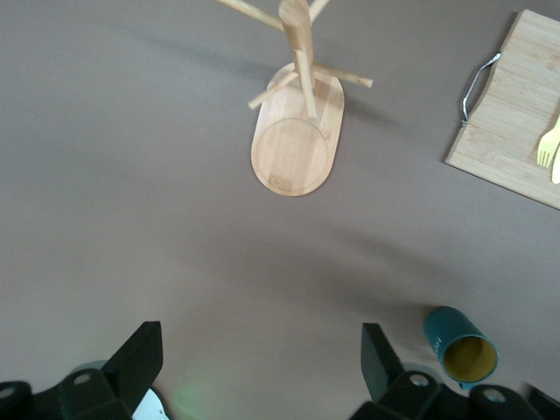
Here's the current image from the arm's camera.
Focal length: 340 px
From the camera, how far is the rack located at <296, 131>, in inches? 22.0 inches
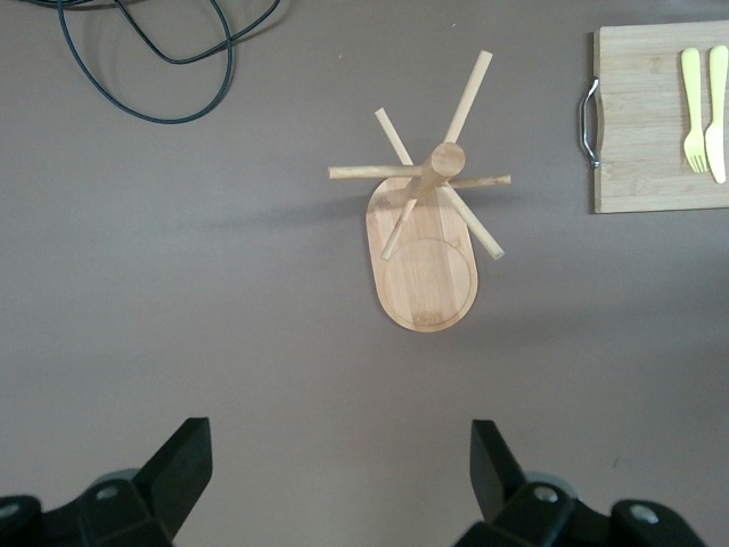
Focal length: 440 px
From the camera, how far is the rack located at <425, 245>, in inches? 23.5 inches
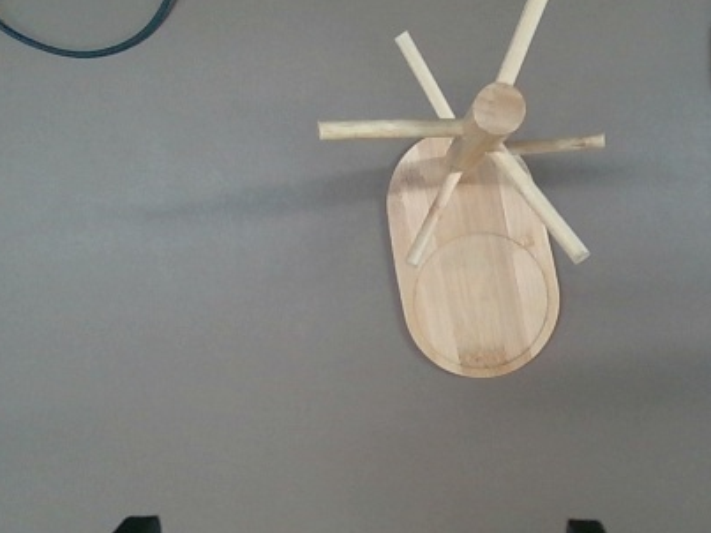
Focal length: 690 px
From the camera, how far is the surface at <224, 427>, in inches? 24.7 inches
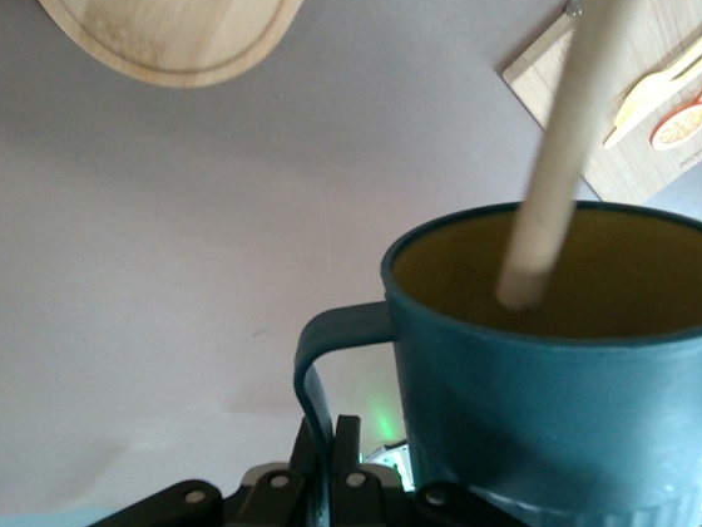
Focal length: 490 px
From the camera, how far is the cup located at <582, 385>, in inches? 3.2 inches
